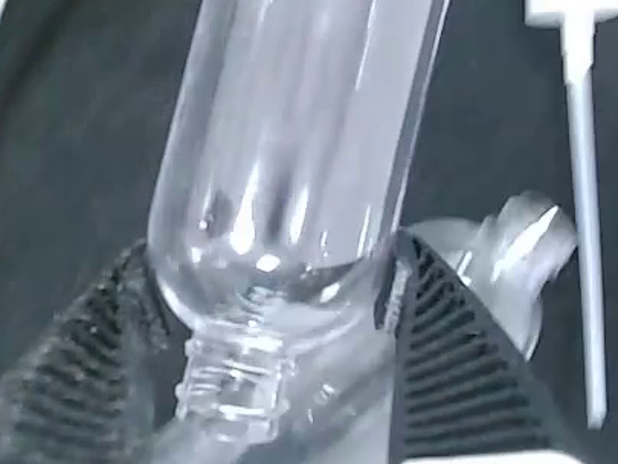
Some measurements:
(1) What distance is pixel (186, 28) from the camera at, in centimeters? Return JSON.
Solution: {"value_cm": 17.0}
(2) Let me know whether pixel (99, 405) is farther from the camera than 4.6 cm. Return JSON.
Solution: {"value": true}
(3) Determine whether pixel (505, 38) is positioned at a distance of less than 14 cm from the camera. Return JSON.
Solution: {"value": false}
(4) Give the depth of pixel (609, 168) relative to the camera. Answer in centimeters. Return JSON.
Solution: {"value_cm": 19.9}
